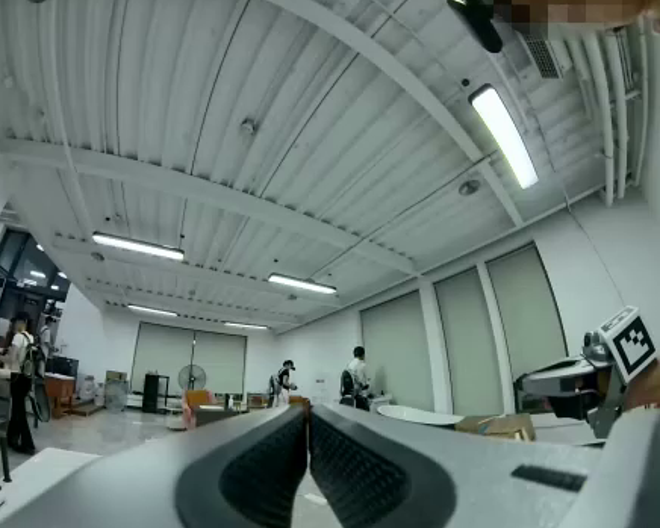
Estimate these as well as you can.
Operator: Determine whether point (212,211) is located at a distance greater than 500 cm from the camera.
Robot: nope
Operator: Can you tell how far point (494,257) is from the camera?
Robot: roughly 309.8 cm
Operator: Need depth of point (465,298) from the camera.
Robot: roughly 336.1 cm
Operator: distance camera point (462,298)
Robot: roughly 339.6 cm
